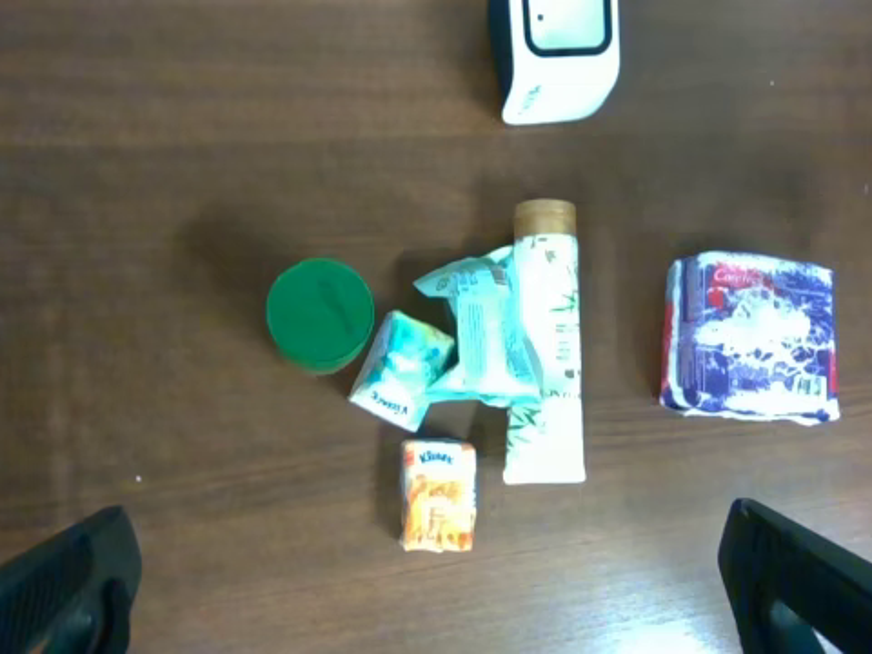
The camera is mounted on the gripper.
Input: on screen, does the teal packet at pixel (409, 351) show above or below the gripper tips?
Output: above
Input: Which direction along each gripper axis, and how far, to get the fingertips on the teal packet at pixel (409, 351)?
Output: left by 1.8 cm; down by 12.7 cm; forward by 29.9 cm
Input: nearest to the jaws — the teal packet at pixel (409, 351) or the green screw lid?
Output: green screw lid
